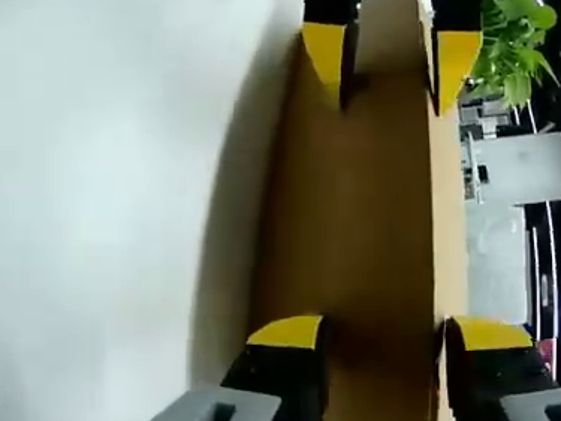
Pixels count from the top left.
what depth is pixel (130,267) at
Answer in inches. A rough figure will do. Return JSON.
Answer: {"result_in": 4}
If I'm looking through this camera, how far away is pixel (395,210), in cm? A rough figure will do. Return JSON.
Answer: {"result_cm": 12}
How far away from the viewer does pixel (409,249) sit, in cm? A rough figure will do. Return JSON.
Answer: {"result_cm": 11}
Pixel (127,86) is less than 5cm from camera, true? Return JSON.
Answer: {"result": false}
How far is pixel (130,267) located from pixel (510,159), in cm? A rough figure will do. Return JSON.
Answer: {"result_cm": 543}
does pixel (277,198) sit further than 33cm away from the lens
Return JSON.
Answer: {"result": false}
